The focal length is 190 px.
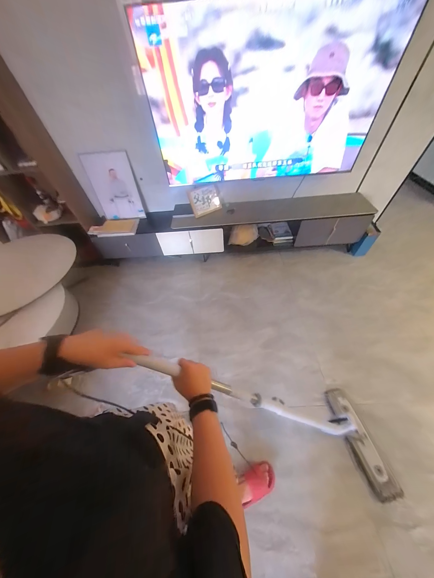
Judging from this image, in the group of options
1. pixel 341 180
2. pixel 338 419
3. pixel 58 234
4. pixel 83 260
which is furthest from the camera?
pixel 83 260

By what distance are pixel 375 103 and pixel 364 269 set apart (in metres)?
1.174

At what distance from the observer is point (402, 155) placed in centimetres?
146.7

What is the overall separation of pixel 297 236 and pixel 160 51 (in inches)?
57.41

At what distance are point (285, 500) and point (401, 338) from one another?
1.223 meters

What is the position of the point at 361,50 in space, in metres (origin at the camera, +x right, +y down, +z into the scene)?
(0.743, -1.224, 0.965)

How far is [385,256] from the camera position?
6.032 ft

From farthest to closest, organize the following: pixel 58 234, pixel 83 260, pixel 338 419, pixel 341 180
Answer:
1. pixel 83 260
2. pixel 58 234
3. pixel 341 180
4. pixel 338 419

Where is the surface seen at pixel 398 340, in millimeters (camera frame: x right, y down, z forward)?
(1243, 352, 1290)

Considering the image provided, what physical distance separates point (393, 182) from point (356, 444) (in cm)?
194.7

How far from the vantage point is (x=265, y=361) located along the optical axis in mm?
1278

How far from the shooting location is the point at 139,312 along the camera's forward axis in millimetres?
1556

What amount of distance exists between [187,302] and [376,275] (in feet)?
5.563

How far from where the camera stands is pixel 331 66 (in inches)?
39.63

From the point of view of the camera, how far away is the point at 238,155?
1342mm

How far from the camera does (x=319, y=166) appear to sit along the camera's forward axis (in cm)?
142.5

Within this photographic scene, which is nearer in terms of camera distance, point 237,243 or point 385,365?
point 385,365

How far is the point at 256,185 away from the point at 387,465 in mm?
1896

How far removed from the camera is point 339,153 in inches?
53.13

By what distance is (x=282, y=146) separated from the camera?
137.1 cm

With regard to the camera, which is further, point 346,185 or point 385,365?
point 346,185

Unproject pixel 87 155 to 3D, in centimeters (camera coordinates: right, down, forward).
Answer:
(-102.6, -106.1, 148.9)

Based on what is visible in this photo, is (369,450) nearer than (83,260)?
Yes
